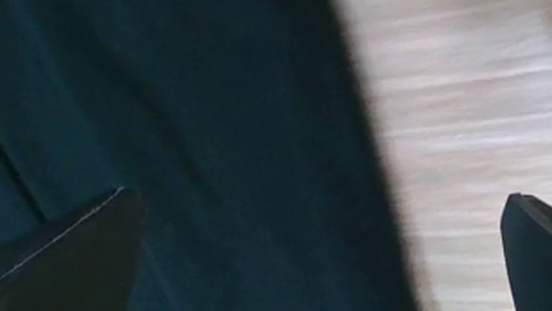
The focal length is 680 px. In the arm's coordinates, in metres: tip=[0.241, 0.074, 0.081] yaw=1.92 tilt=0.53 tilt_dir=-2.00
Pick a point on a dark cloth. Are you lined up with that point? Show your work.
Dark cloth: pixel (52, 38)
Spot straight below the gripper: (407, 77)
Gap right in the image ~ -0.133 m
Gap up in the image ~ -0.007 m (measured parallel to the ground, though from here the point appears above the landing spot)
Image right, in the arm's axes = (cos(yaw), sin(yaw)) = (cos(1.92), sin(1.92)) = (-0.342, 0.940)
Image up, in the arm's axes = (-sin(yaw), cos(yaw)) = (-0.940, -0.342)
Move = gap right * image right + gap up * image up = -0.133 * (-0.342, 0.940) + (-0.007) * (-0.940, -0.342) = (0.052, -0.123) m
Goal = tip + move = (0.241, 0.074) + (0.052, -0.123) = (0.293, -0.049) m
Length of the move = sqrt(0.052**2 + (-0.123)**2) = 0.134 m
Lined up (within 0.02 m)? 0.134 >= 0.02, so no
